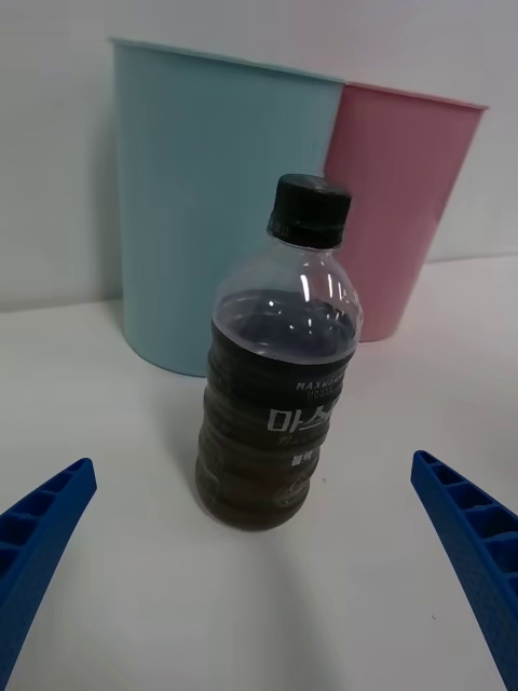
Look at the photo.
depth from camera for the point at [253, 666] 0.177 m
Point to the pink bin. [404, 205]
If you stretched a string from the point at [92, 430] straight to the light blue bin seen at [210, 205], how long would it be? 0.169 m
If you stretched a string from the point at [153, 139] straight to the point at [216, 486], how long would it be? 0.208 m
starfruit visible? no
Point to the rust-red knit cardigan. I can't spot any rust-red knit cardigan.
